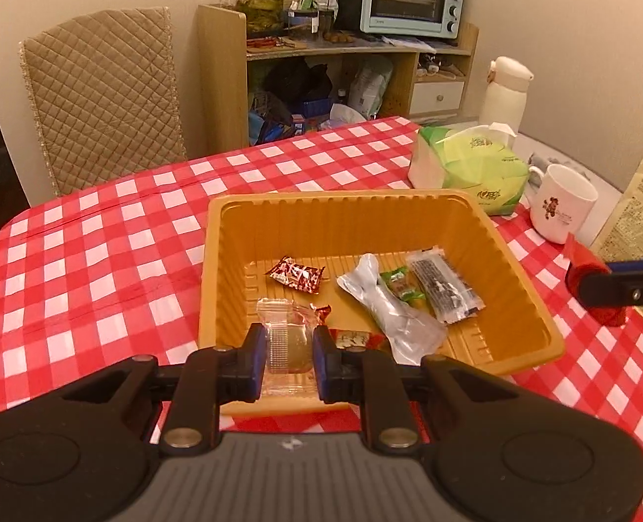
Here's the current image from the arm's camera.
Point (333,265) appears at a camera distance of 14.7 inches.
The range from the camera to point (453,466) is 2.1 inches.
The estimated depth of point (437,155) from the camera is 16.3 inches.
The scene depth at point (87,287) is 12.5 inches.
Seen from the camera, point (17,394) lies at a depth of 8.8 inches.
Between point (244,320) and point (453,466), the distance is 10.7 inches.
